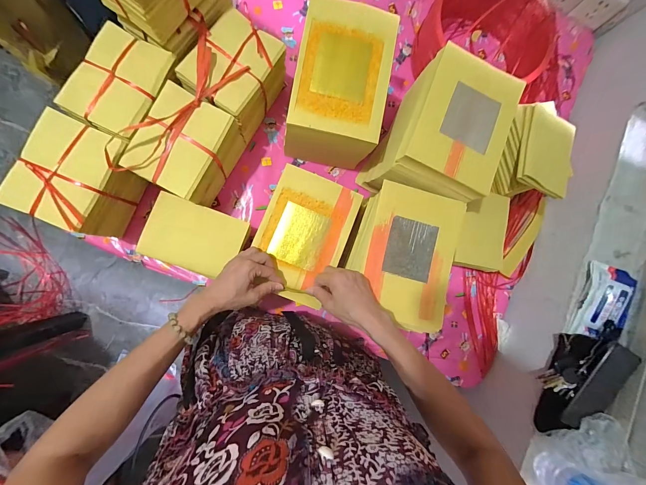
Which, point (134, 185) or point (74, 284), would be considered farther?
point (74, 284)

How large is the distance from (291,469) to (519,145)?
25.61 inches

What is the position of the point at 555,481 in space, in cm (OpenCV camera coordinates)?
(39.0, 40.1, 47.8)

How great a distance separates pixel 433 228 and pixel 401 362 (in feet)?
0.83

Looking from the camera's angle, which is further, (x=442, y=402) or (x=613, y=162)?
(x=613, y=162)

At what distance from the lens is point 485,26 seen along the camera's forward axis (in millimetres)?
705

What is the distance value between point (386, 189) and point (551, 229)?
17.87 inches

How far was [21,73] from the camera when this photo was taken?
1.20 m

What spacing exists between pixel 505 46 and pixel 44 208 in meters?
1.02

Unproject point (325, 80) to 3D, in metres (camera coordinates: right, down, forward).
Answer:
(0.005, -0.275, 0.482)

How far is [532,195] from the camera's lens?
698 mm

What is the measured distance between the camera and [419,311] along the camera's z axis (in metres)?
0.51

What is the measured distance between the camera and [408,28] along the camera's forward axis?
70.1cm

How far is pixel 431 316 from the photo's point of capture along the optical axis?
0.51m

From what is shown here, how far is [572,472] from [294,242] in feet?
1.97

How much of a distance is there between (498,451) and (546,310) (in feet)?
1.28

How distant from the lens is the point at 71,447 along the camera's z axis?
0.29 metres

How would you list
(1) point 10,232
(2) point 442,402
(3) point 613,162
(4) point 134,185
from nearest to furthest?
(2) point 442,402 → (4) point 134,185 → (3) point 613,162 → (1) point 10,232

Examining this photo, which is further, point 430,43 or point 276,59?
point 430,43

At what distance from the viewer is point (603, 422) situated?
0.48 m

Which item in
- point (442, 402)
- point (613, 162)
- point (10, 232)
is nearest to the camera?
point (442, 402)

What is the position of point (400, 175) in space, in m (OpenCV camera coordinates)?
(0.142, -0.122, 0.523)

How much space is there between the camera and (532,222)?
2.263ft
